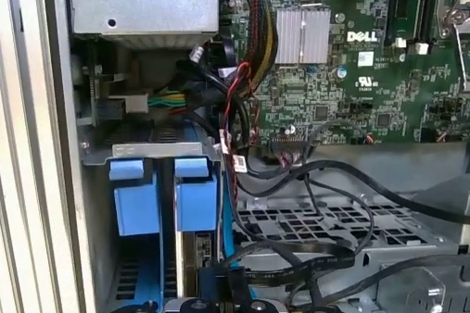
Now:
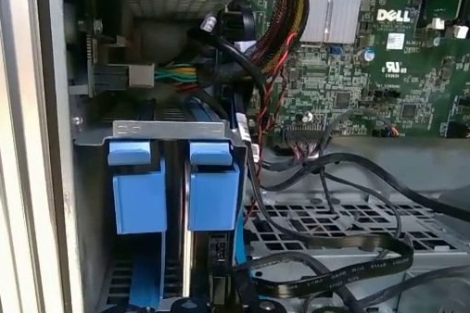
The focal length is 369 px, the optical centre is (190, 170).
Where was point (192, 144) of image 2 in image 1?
[176, 161]
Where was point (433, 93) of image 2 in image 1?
[404, 103]
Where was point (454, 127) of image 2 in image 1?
[427, 132]
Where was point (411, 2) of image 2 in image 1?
[376, 24]
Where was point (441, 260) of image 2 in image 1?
[412, 253]
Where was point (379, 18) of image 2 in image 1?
[349, 39]
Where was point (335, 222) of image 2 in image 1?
[319, 223]
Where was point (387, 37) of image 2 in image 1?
[358, 56]
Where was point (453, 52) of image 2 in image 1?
[419, 65]
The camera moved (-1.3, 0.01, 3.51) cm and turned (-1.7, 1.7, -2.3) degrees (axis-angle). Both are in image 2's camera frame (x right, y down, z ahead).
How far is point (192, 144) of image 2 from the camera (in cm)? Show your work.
In image 1: (176, 161)
Lens distortion: small
Corrected for the turn = (176, 161) rotated by (1.7, -1.7, 2.3) degrees = (166, 149)
Shift in x = 166 - 192 = -26 px
Pixels from centre = 166 - 190 = -24 px
Depth = (focal length * move right - pixels from centre * move ahead) / shift = (369 * (-1.3) - (-24) * 3.51) / (-26) = (-479.7 - (-84.24)) / (-26) = -395.46 / (-26) = 15.2 cm
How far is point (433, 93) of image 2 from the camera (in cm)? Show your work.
In image 1: (404, 103)
Lens distortion: small
Corrected for the turn = (404, 103) rotated by (1.7, -1.7, 2.3) degrees = (393, 101)
Shift in x = 393 - 433 = -40 px
Pixels from centre = 393 - 190 = 203 px
Depth = (focal length * move right - pixels from centre * move ahead) / shift = (369 * (-1.3) - 203 * 3.51) / (-40) = (-479.7 - 712.53) / (-40) = -1192.23 / (-40) = 29.8 cm
